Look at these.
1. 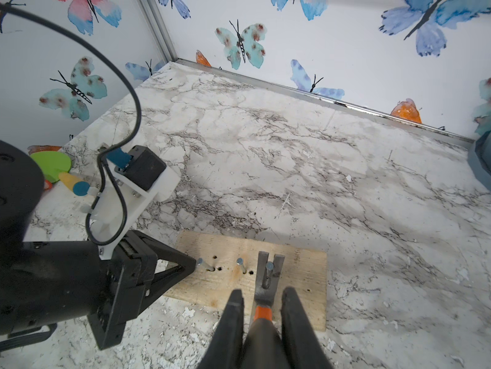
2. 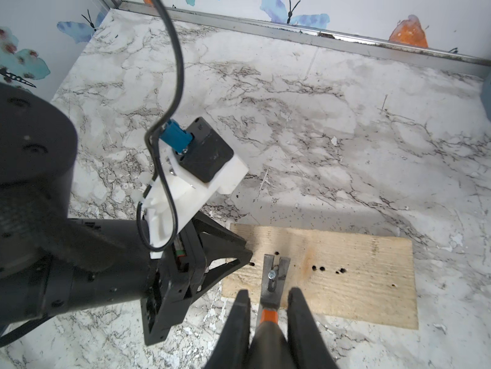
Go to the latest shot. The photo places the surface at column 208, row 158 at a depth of 0.135m.
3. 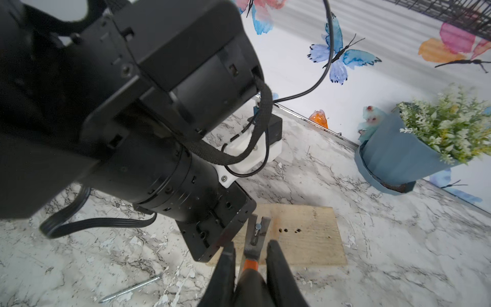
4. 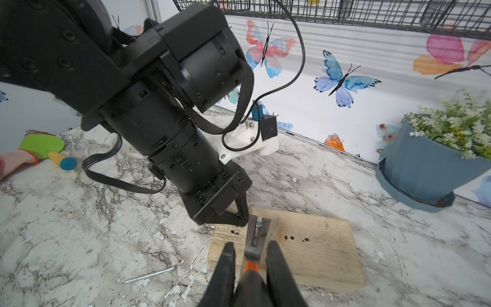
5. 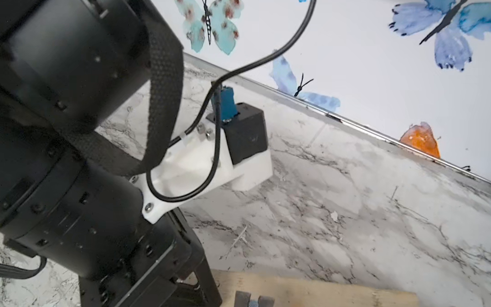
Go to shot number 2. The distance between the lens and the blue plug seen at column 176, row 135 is 0.131m.
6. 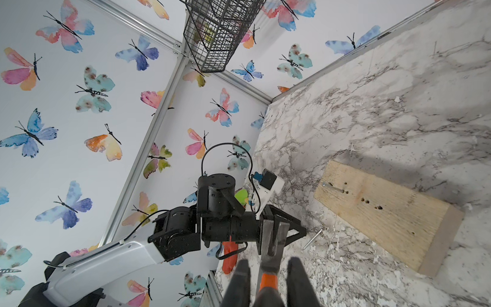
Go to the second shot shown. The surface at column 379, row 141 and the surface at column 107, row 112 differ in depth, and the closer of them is the surface at column 379, row 141.
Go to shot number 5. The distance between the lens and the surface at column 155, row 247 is 0.148m.
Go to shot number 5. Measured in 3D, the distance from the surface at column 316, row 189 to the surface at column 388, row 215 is 0.086m.
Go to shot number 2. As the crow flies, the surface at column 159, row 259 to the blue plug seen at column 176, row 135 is 0.080m.
